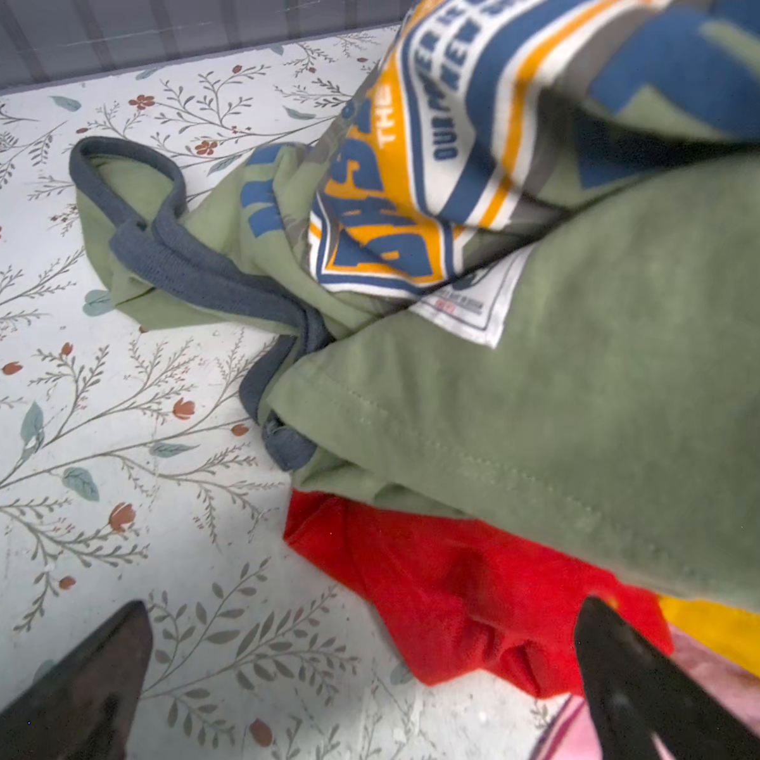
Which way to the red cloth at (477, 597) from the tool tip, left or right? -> Right
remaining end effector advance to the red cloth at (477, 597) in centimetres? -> 3.6 cm
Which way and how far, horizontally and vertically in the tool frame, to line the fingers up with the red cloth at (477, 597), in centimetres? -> Right: 4.0 cm, then down: 3.9 cm
